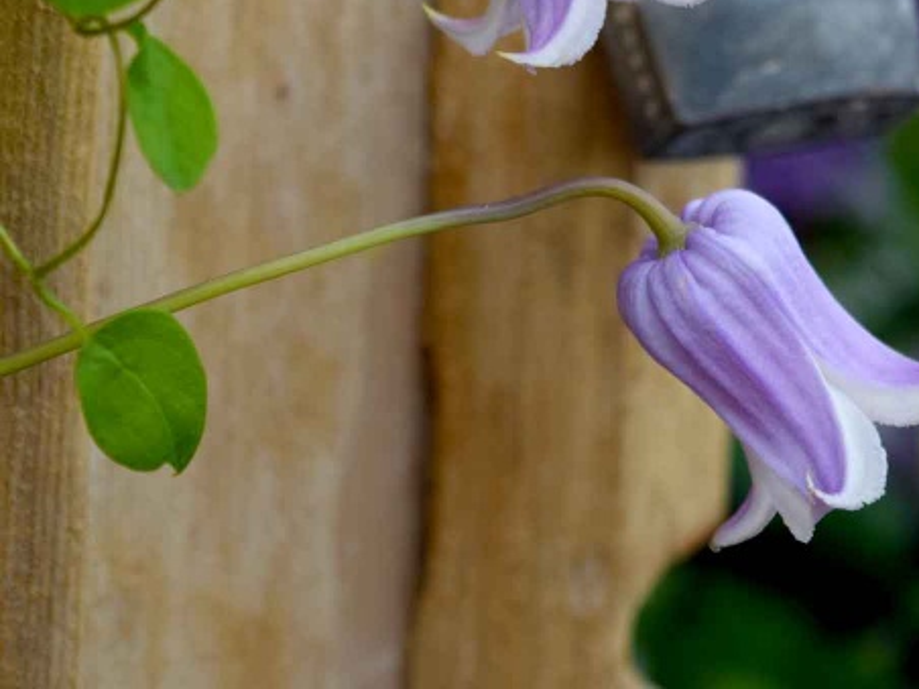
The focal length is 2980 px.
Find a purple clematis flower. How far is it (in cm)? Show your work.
Location: (781, 360)
Edges: (655, 242), (883, 490)
Size in the image = sqrt((883 - 655)^2 + (490 - 242)^2) = 337 px
Actual size ≈ 4.3 cm
Distance = focal length * actual size / size in the image = 2980 * 4.3 / 337 = 38.0 cm
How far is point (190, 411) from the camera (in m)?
0.362
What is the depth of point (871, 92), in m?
0.449
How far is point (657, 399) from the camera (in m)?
0.489
